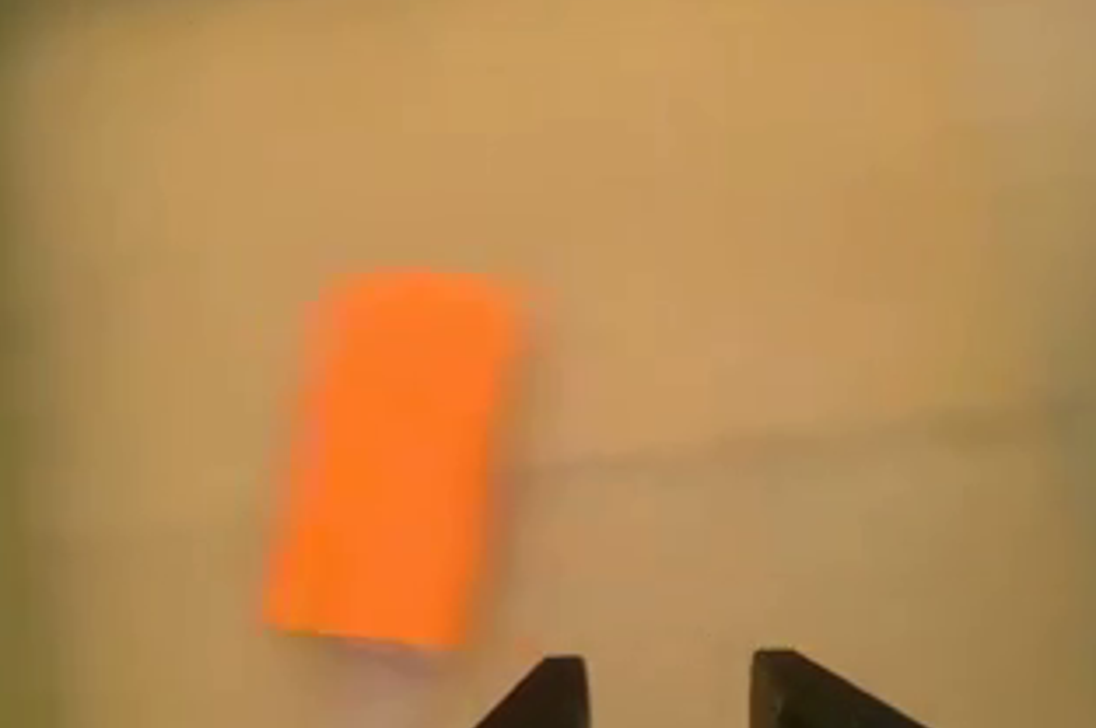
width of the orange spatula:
0.03 m
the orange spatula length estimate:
0.06 m
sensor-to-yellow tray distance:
0.19 m
